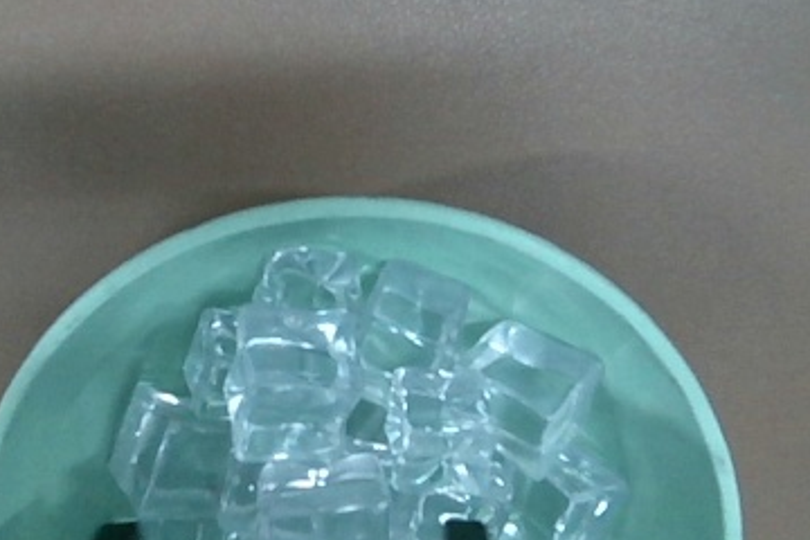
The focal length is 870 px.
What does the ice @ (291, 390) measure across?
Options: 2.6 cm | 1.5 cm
2.6 cm

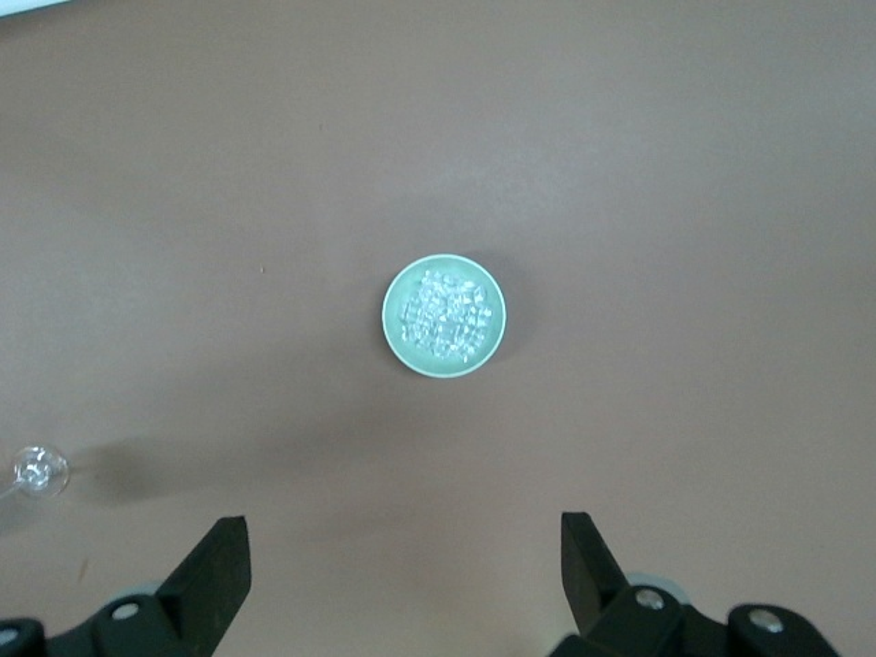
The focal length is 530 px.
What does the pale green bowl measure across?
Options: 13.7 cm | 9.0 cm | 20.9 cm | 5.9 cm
13.7 cm

